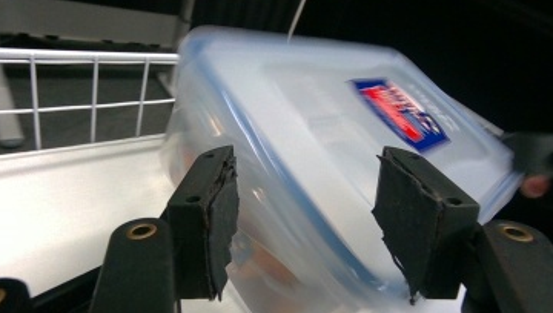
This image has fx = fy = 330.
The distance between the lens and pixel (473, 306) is 0.072 metres.
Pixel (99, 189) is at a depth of 0.163 metres.
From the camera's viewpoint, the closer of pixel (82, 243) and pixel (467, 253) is pixel (467, 253).
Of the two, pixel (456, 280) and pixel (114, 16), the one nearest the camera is pixel (456, 280).
